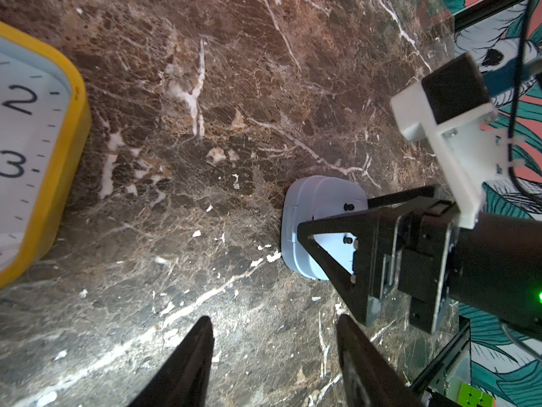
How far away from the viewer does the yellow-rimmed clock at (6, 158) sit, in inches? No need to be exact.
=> about 4 inches
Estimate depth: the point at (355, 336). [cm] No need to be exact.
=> about 8 centimeters
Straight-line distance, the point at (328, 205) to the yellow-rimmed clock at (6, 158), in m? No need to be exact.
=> about 0.20 meters
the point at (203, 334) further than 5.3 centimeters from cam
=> yes
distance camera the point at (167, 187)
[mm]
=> about 161 millimeters
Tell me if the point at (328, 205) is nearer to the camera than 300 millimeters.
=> yes
